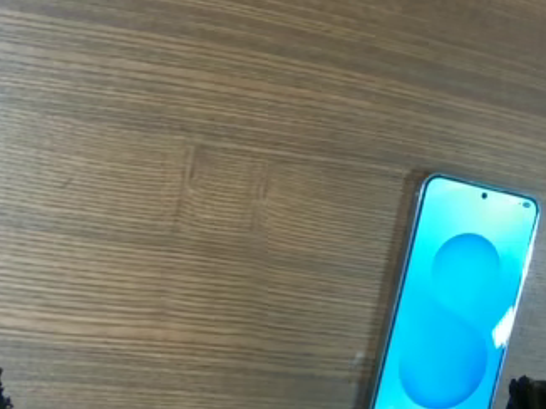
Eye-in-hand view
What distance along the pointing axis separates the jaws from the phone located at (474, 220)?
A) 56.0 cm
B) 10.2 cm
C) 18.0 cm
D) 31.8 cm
C

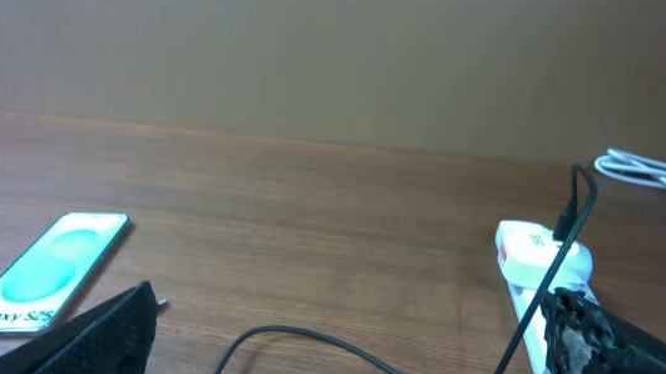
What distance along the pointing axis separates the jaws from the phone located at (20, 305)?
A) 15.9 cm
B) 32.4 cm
A

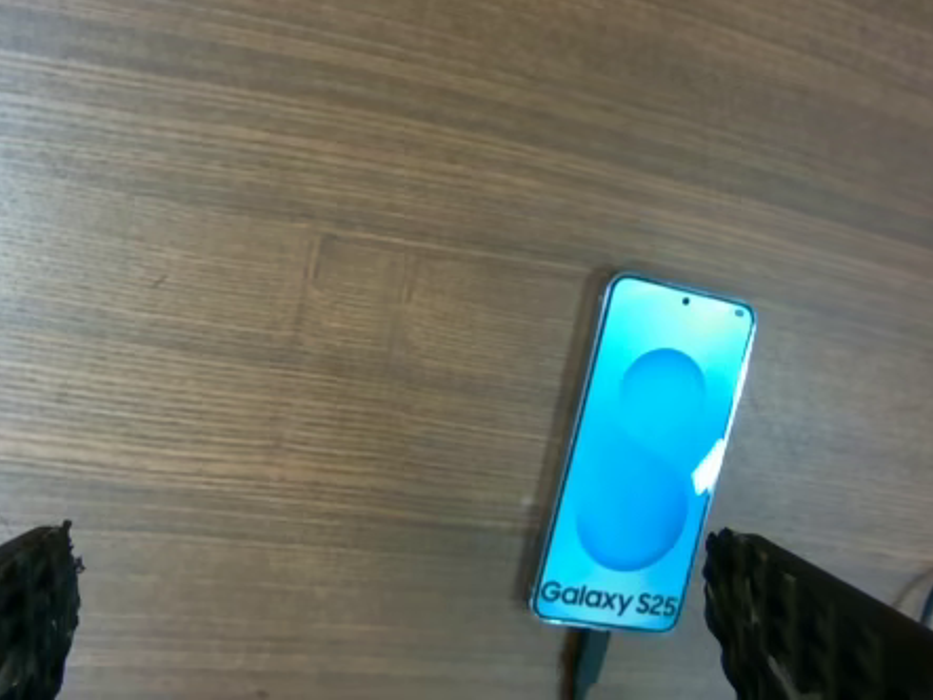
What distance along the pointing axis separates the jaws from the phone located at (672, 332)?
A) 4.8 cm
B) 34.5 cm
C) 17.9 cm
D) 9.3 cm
C

